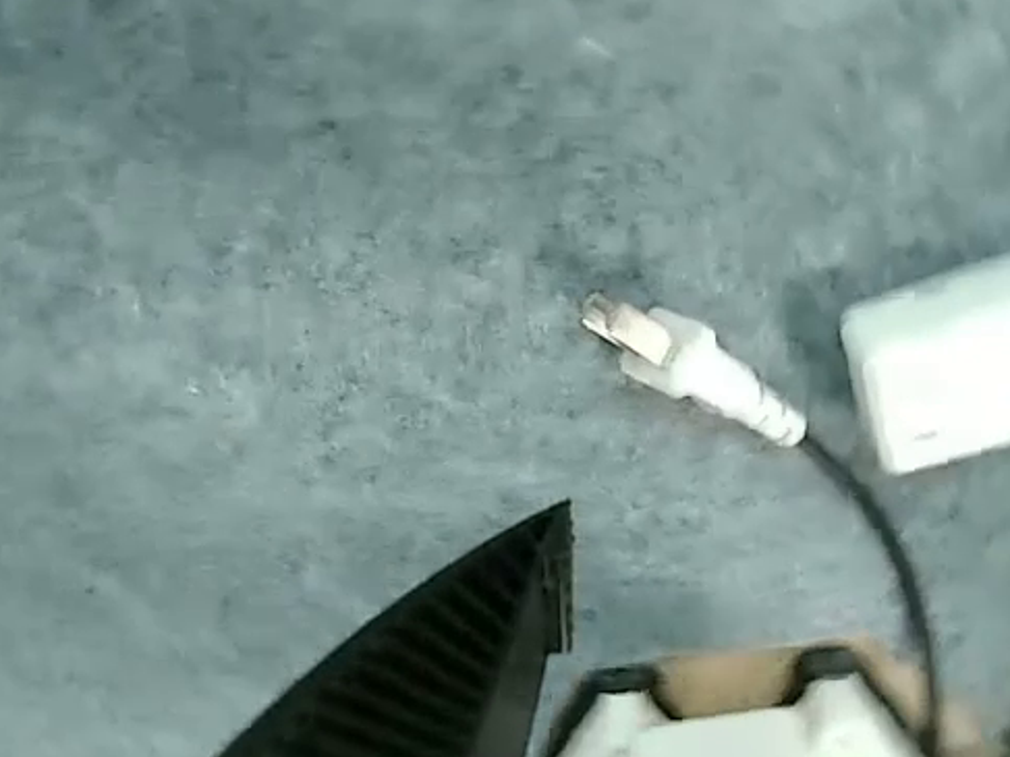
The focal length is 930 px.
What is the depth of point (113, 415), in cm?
20.0
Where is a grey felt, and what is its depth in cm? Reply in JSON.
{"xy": [264, 212], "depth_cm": 17.7}
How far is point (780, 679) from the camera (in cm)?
24.8
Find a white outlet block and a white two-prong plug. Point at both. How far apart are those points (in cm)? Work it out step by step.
White outlet block: at (998, 357), depth ~ 17.2 cm
White two-prong plug: at (691, 366), depth ~ 17.8 cm
Gap in the image plane ~ 5.6 cm
Depth gap = 17.8 - 17.2 = 0.6 cm
Total distance = sqrt(gap in the image plane**2 + depth gap**2) = sqrt(5.6**2 + 0.6**2) = 5.6 cm
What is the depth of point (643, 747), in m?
0.21
